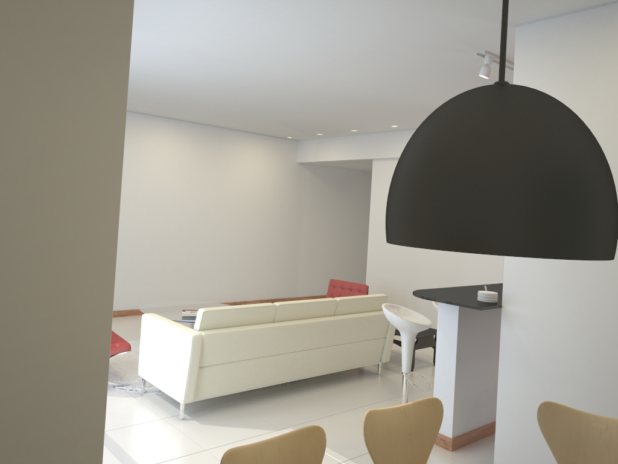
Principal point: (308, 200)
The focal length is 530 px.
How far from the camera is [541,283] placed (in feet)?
11.6

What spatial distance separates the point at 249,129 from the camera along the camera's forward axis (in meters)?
9.48

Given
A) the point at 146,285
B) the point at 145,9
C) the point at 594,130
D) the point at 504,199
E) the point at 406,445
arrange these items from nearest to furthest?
1. the point at 504,199
2. the point at 406,445
3. the point at 594,130
4. the point at 145,9
5. the point at 146,285

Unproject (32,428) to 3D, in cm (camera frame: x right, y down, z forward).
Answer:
(-111, 91, 213)

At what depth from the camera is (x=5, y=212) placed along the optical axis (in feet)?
6.74

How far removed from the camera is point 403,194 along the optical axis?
53.8 inches

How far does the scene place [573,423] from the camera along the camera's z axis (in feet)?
8.68

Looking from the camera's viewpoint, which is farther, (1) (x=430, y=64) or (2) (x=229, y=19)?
(1) (x=430, y=64)

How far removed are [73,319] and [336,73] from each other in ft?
12.6

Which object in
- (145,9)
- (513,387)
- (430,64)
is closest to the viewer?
(513,387)

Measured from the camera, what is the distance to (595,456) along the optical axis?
8.43 feet

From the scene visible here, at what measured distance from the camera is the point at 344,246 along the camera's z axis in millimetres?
11479

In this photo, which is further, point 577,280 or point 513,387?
point 513,387

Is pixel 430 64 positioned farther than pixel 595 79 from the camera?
Yes

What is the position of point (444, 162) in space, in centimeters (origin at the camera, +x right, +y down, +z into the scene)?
(32, -9, 128)

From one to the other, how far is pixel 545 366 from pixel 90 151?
120 inches

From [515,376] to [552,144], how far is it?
2.89 metres

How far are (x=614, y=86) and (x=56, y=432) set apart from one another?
3525mm

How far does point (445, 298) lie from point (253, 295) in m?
6.43

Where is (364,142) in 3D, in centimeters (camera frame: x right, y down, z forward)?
(95, -99, 922)

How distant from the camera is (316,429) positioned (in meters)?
2.21

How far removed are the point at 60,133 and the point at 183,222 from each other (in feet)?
22.6

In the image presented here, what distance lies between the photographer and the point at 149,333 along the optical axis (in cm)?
489
